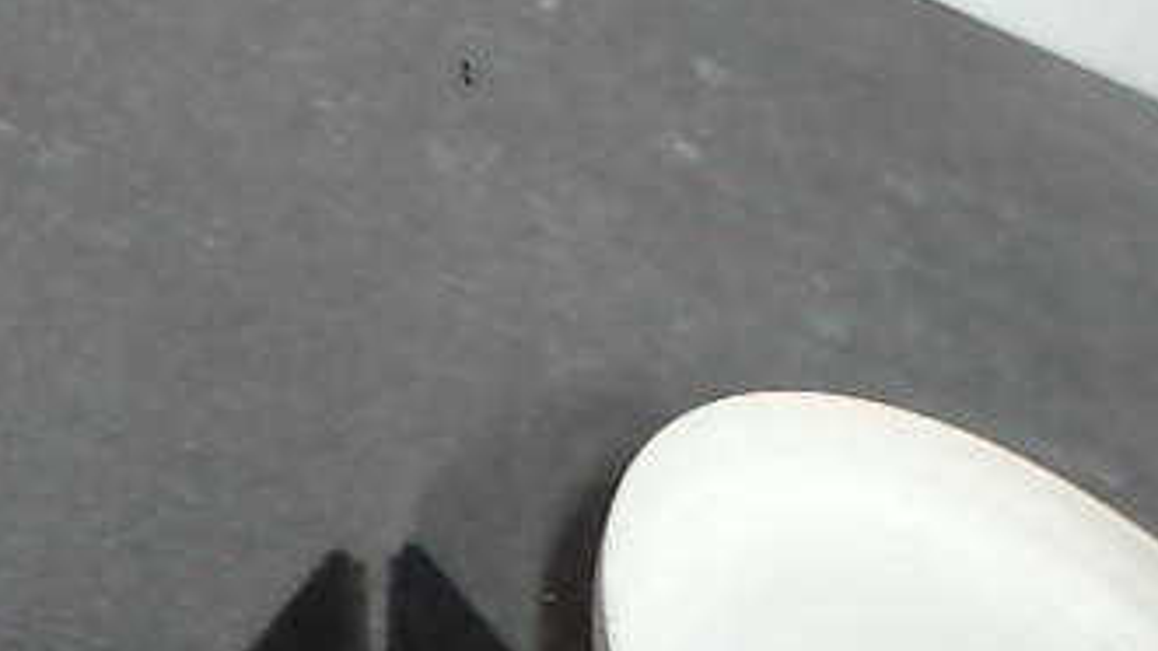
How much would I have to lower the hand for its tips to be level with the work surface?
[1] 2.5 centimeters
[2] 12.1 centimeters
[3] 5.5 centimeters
2
